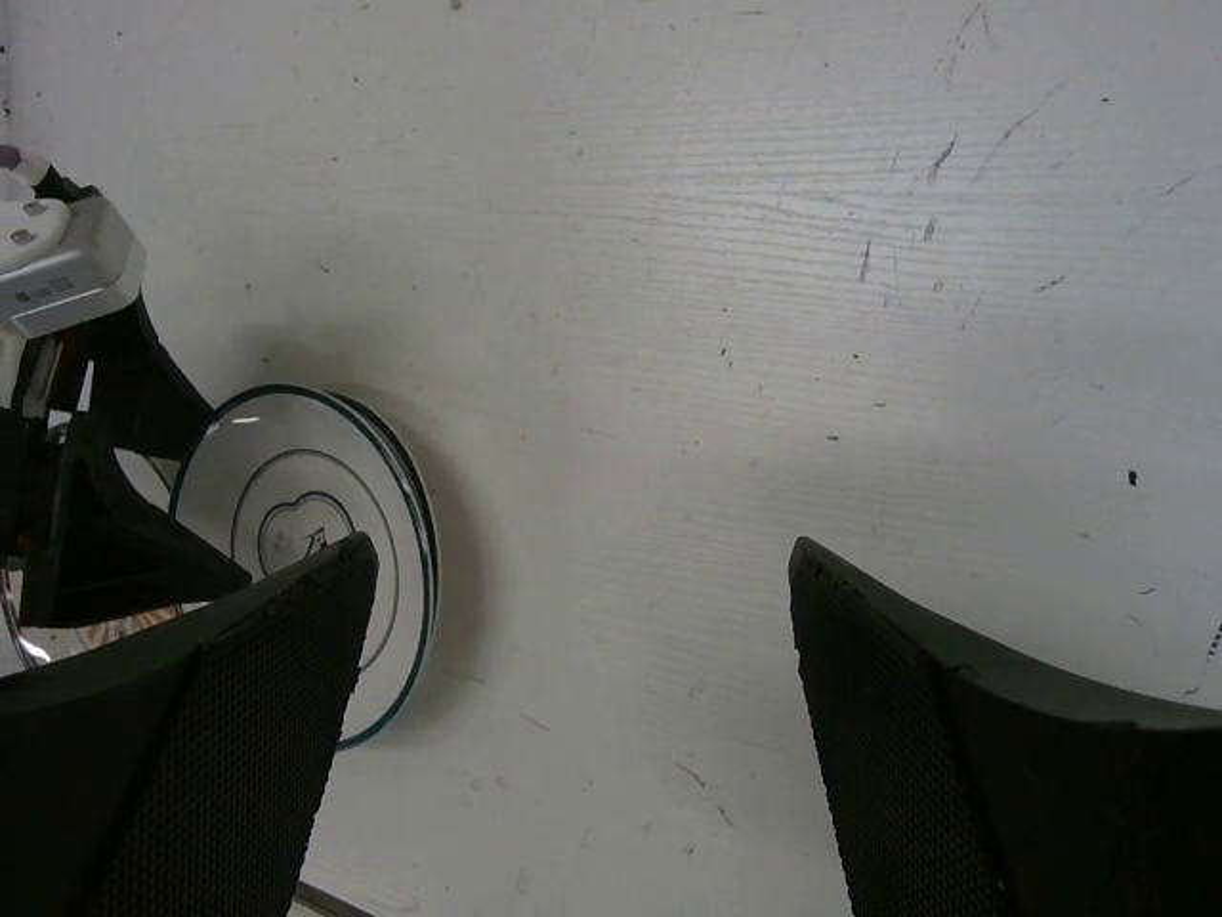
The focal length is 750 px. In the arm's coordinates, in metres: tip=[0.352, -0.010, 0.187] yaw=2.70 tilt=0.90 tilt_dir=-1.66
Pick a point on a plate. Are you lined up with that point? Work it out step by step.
Plate: pixel (294, 469)
Where the gripper would land, going straight down: (768, 488)
Error right in the image: about -0.245 m
Error up in the image: about 0.003 m
Image right, in the arm's axes = (cos(yaw), sin(yaw)) = (cos(2.70), sin(2.70)) = (-0.904, 0.427)
Image up, in the arm's axes = (-sin(yaw), cos(yaw)) = (-0.427, -0.904)
Move = error right * image right + error up * image up = -0.245 * (-0.904, 0.427) + 0.003 * (-0.427, -0.904) = (0.220, -0.107) m
Target = tip + move = (0.352, -0.010) + (0.220, -0.107) = (0.572, -0.117) m
Length of the move = sqrt(0.220^2 + (-0.107)^2) = 0.245 m
Lined up (within 0.02 m)? 0.245 >= 0.02, so no
